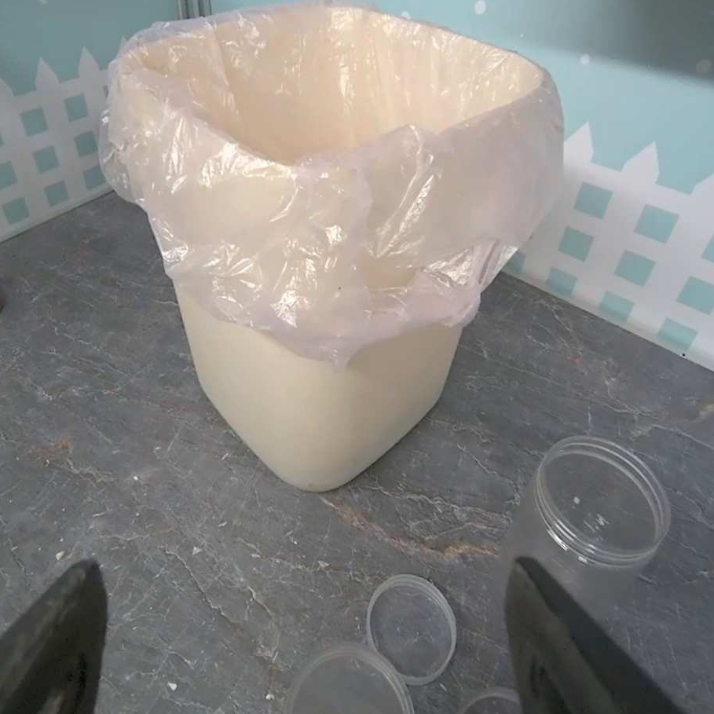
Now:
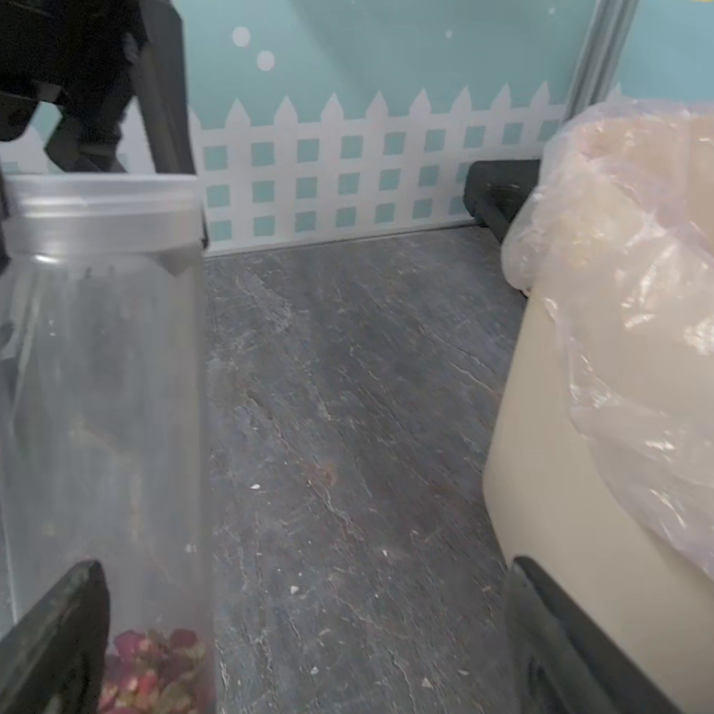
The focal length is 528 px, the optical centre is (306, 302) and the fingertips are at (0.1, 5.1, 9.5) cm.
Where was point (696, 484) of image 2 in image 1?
[235, 275]
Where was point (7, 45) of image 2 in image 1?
out of view
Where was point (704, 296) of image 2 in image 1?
[202, 149]
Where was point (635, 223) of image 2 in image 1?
[161, 115]
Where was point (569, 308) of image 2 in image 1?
[148, 197]
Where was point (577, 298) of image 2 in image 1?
[150, 187]
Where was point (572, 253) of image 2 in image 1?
[137, 155]
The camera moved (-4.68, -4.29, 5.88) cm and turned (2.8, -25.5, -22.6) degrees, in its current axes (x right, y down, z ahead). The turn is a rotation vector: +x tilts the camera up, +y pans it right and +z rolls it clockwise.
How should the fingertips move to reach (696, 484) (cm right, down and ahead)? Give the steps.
Match in image 1: (235, 275)
Lens distortion: small
With the camera's turn undone = (235, 275) rotated by (-2.8, 25.5, 22.6) degrees = (481, 322)
Shift in x = 481 − 696 = -215 px
Pixels from centre = 481 − 306 = 175 px
Depth = (focal length × move right − pixels from centre × move ahead) / shift = (528 × (-4.68) − 175 × 5.88) / (-215) = (-2471.04 − 1029) / (-215) = -3500.04 / (-215) = 16.3 cm
Right of the camera ≈ 12.1 cm
Down from the camera ≈ 5.3 cm
Offset = (right, down, depth) − fingertips = (12.1, 5.3, 16.3) − (0.1, 5.1, 9.5) = (12.0, 0.2, 6.8) cm
If I closed now, would that point be between the fingertips? no
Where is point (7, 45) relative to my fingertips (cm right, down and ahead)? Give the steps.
Match in image 1: out of view, so can't triangulate
Estimated depth ≈ 15.7 cm
Right of the camera ≈ -8.9 cm
Down from the camera ≈ -7.1 cm
Offset = (right, down, depth) − fingertips = (-8.9, -7.1, 15.7) − (0.1, 5.1, 9.5) = (-9.0, -12.2, 6.2) cm
If I closed now, would that point be between the fingertips? no
